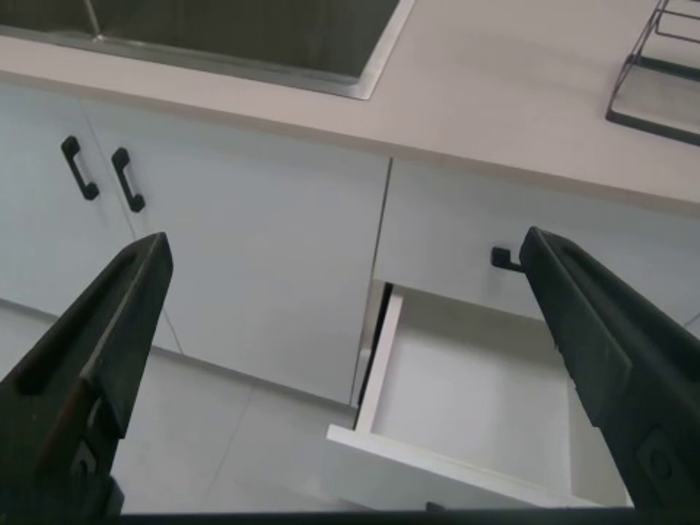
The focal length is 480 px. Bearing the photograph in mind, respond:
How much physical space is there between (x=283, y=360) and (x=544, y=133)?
0.618 meters

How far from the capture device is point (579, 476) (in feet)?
2.196

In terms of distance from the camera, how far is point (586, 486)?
64.6 centimetres

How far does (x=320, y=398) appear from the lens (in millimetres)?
1095

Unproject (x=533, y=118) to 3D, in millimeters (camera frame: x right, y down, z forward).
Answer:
(197, -157, 539)

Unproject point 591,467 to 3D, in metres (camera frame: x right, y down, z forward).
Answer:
(0.316, 0.271, 0.649)

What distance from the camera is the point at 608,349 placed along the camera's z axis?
95 mm

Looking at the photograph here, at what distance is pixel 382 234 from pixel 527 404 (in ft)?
1.240

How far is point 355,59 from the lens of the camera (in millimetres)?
659

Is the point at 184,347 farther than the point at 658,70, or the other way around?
the point at 184,347

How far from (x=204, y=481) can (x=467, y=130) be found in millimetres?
862

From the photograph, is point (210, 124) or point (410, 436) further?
point (410, 436)

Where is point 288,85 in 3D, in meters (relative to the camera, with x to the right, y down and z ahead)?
(-0.073, -0.200, 0.535)

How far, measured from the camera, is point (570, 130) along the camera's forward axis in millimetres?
531

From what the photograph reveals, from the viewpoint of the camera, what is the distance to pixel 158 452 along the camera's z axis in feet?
3.239

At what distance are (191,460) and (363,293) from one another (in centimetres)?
59.1

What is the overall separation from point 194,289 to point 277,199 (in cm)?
30.0

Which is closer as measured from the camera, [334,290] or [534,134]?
[534,134]

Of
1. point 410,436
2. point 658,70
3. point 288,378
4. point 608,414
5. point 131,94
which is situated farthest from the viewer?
point 288,378

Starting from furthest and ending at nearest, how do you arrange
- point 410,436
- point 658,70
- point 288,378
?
point 288,378, point 410,436, point 658,70

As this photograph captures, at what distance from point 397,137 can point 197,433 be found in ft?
2.715

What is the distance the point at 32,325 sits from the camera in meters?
1.127

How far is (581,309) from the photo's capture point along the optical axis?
10.6cm
